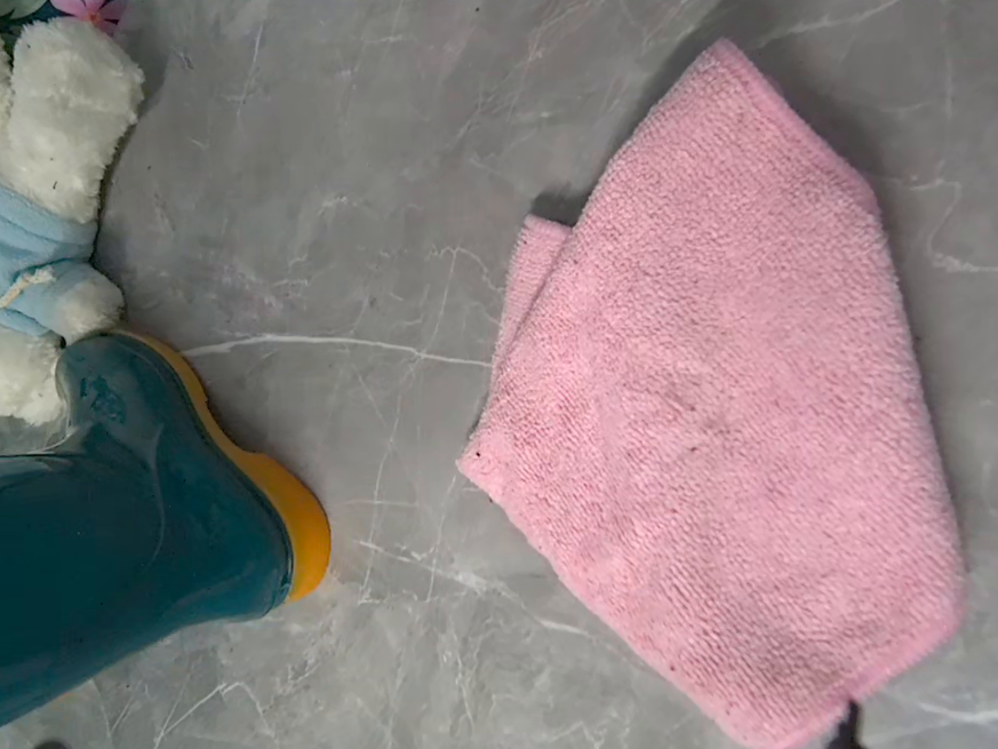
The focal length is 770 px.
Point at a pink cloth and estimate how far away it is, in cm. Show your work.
Position in the image: (704, 446)
Edge pixels: (569, 588), (896, 279)
Size in pixels = sqrt((896 - 569)^2 + (588 - 279)^2) = 450 px
Actual size ≈ 14.2 cm
Distance from the camera = focal length * actual size / size in pixels = 770 * 14.2 / 450 = 24.3 cm
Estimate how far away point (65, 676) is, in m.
0.30
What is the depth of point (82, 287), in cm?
49.7
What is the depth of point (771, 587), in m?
0.24
